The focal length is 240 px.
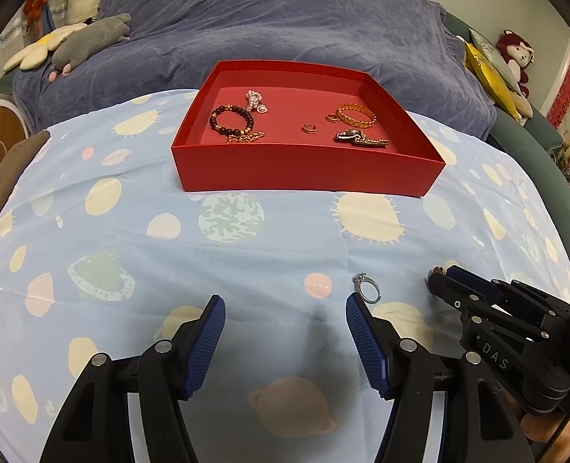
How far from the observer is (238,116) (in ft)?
0.885

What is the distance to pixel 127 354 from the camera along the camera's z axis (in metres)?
0.113

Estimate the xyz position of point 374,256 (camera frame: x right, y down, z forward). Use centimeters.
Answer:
(7.0, 1.9, 17.7)

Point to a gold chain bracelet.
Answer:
(356, 116)

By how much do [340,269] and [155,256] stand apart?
13.6 centimetres

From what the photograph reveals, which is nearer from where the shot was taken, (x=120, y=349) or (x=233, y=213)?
(x=120, y=349)

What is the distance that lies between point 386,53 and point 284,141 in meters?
0.854

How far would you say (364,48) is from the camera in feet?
2.207

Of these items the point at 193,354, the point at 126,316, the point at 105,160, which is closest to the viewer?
the point at 193,354

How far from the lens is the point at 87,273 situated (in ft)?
0.447

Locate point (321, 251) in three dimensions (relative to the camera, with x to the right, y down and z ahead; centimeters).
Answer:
(2.7, 1.4, 17.5)

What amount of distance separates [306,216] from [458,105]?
40.01 inches

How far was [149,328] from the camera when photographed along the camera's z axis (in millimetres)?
126

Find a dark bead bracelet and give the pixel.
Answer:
(231, 120)

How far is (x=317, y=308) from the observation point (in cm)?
15.0

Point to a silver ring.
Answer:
[368,288]

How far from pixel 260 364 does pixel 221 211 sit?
0.116 metres

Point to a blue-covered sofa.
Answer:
[285, 33]

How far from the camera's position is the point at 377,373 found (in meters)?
0.070

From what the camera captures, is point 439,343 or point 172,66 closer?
point 439,343

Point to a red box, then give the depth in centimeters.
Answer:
(308, 170), 18.7 centimeters

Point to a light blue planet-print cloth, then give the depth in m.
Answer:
(246, 243), 0.171 m

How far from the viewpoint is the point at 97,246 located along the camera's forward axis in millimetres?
151
